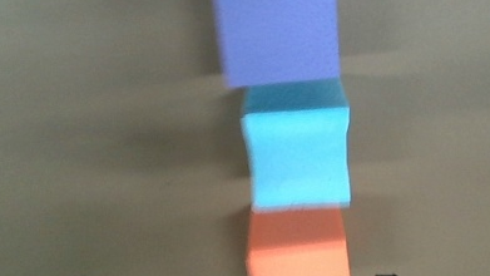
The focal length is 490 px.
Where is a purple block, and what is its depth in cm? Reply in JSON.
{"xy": [273, 5], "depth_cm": 24.3}
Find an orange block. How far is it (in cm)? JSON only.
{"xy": [298, 267], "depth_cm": 30.8}
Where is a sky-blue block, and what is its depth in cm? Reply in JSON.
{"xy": [295, 123], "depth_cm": 27.2}
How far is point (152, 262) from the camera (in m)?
0.384
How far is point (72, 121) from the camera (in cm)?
34.0
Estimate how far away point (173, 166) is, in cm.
35.1
